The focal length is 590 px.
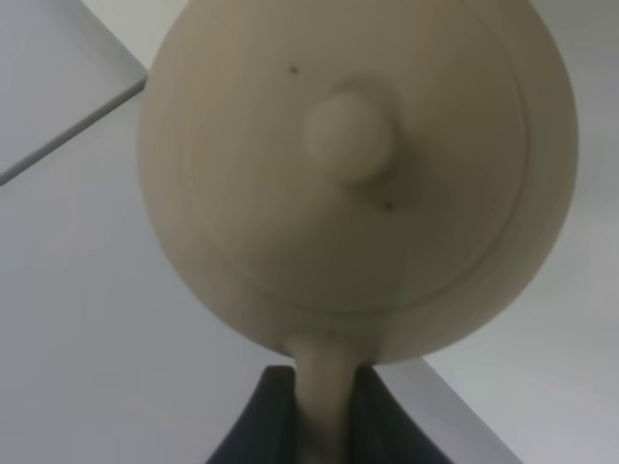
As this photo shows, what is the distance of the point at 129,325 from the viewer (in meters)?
0.302

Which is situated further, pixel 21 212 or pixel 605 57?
pixel 21 212

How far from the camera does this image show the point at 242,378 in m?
0.309

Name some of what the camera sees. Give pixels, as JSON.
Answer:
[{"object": "teapot", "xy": [359, 164]}]

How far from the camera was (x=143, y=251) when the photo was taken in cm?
30.7

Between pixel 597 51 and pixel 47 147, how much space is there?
25.4 cm

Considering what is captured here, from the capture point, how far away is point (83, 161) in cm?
30.6

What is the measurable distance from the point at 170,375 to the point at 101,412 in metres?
0.037

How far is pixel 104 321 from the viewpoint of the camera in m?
0.300

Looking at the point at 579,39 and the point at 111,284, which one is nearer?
the point at 579,39

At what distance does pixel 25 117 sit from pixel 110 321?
111 millimetres

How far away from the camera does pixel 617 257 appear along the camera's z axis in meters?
0.238

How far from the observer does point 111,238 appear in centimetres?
30.5

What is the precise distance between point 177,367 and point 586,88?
227 millimetres

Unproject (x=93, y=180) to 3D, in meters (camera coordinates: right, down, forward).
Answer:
(-0.111, -0.025, 0.306)

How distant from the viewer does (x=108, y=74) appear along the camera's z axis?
1.021 feet

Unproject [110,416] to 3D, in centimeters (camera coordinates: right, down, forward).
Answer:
(-9.8, 9.3, 29.4)
